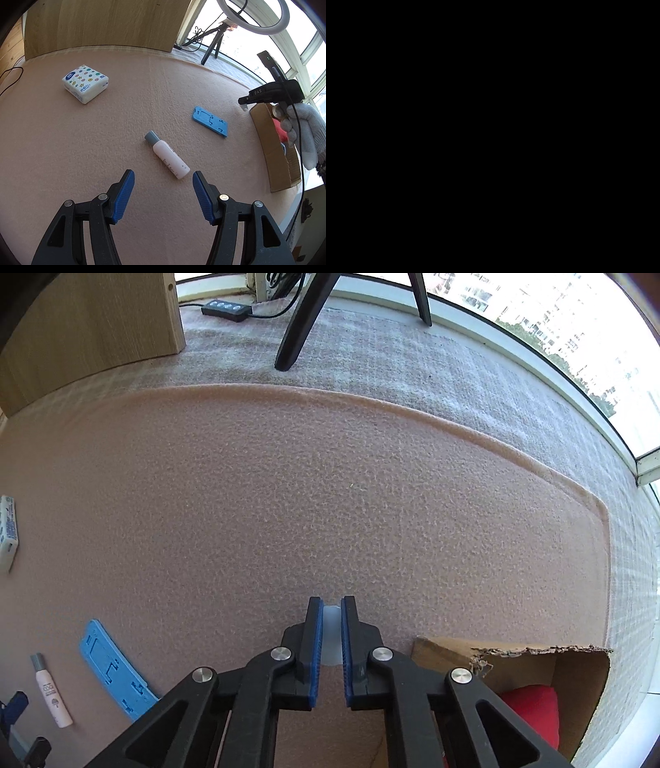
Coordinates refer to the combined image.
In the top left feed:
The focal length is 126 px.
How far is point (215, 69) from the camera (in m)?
0.37
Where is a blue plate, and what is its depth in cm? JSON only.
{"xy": [209, 122], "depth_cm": 21.7}
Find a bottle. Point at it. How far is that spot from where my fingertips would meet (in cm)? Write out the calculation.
Where the fingertips would meet: at (163, 171), depth ≈ 13.1 cm
Bottle: at (167, 155), depth ≈ 14.9 cm
Forward = object depth − fingertip depth = 14.9 − 13.1 = 1.8 cm
Right of the fingertips ≈ 0.4 cm
Down from the fingertips ≈ -1.6 cm
Distance = √(forward² + right² + down²) = √(1.8² + 0.4² + (-1.6)²) = 2.4 cm
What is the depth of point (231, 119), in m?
0.26
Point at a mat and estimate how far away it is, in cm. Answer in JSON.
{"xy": [102, 142], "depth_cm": 14.8}
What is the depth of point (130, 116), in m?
0.18
